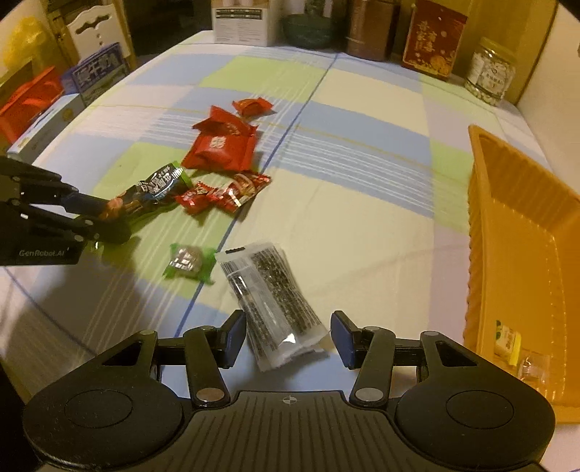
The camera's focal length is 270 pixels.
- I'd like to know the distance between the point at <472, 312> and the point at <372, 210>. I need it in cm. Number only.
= 12.4
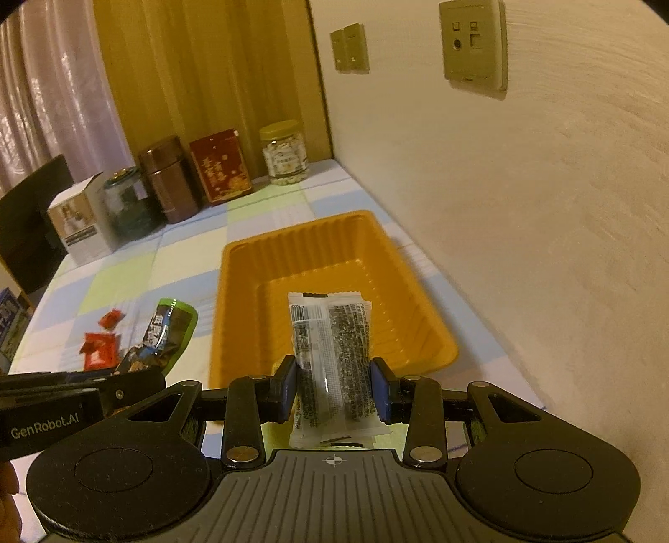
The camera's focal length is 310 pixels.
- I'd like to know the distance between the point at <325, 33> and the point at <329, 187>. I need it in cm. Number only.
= 35.9
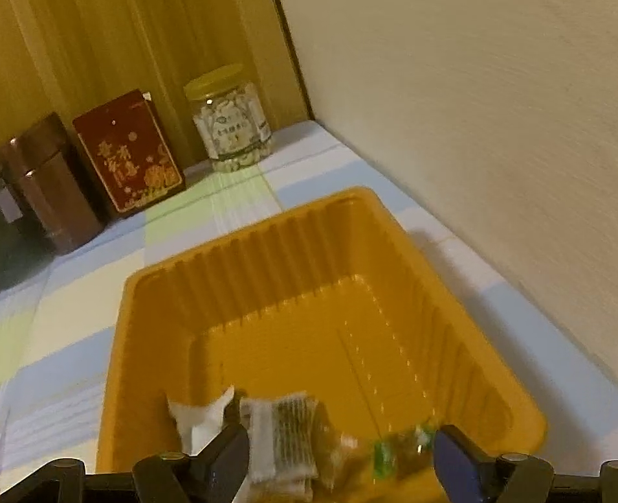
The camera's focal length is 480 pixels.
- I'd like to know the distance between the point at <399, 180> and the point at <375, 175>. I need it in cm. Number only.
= 4.7
